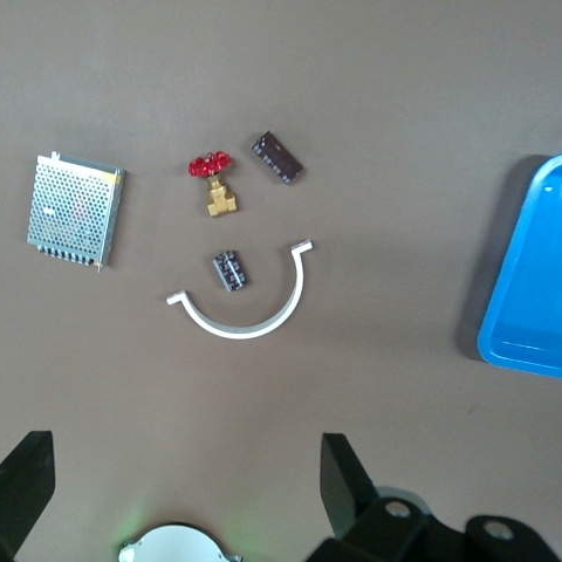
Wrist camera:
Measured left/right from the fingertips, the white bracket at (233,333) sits 33mm to the right.
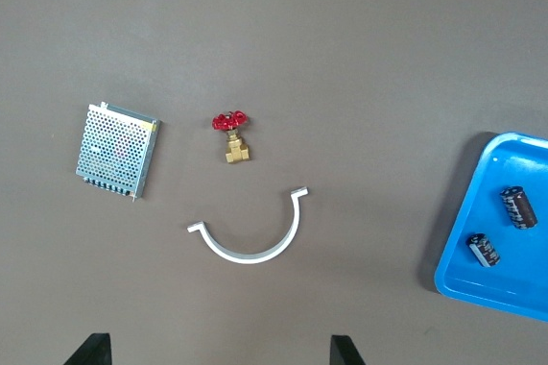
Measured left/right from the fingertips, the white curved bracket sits 13mm to the right.
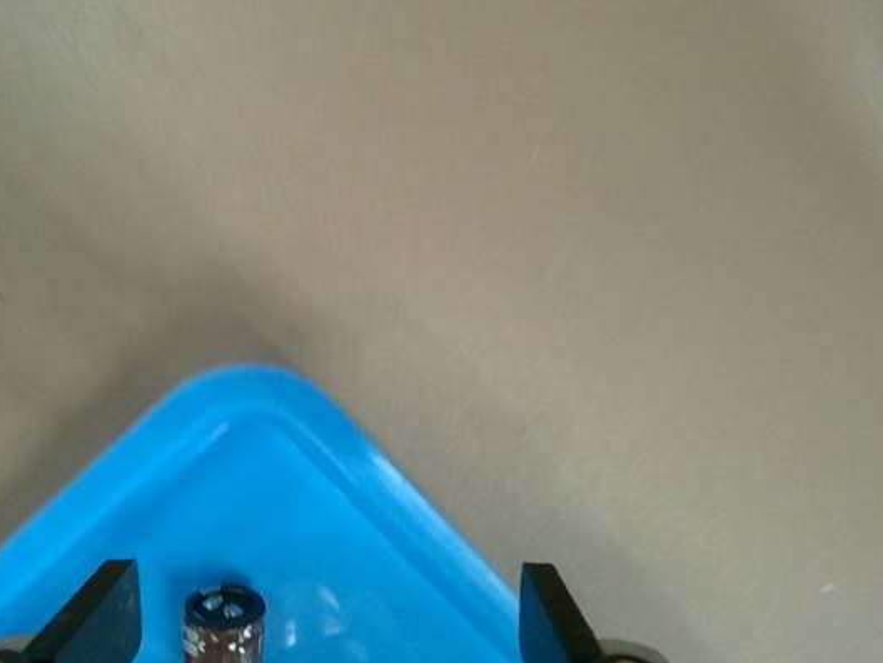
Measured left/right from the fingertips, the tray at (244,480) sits 37mm to the left.
